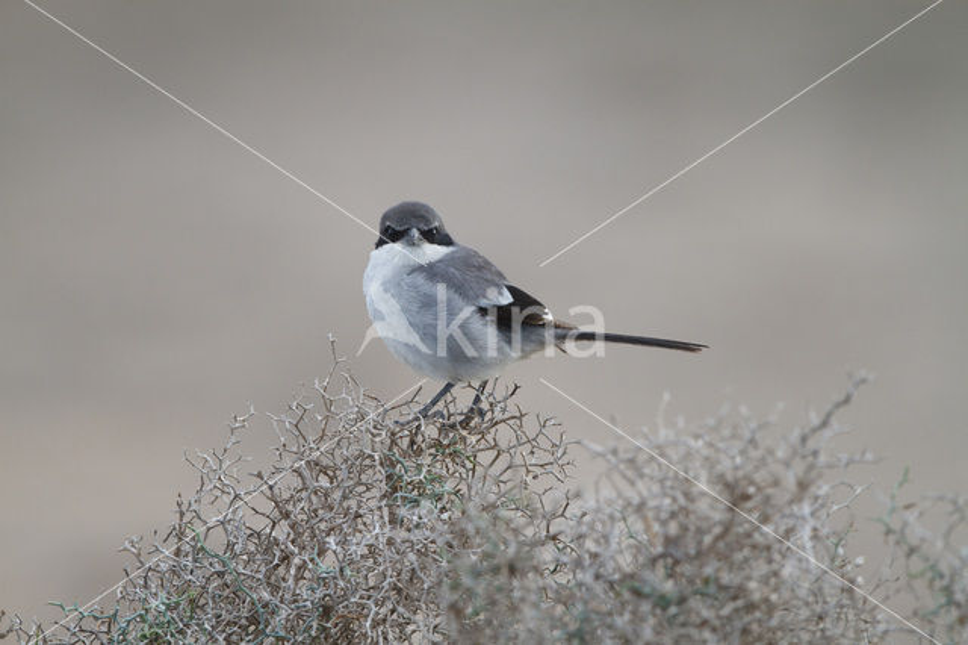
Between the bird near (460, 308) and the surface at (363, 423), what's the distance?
24.9 cm
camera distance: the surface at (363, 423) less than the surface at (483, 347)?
Yes
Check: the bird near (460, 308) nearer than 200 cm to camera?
Yes
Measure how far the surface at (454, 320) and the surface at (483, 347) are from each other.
2.3 cm
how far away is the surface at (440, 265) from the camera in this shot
93.0 cm
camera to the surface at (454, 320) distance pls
90.1 cm
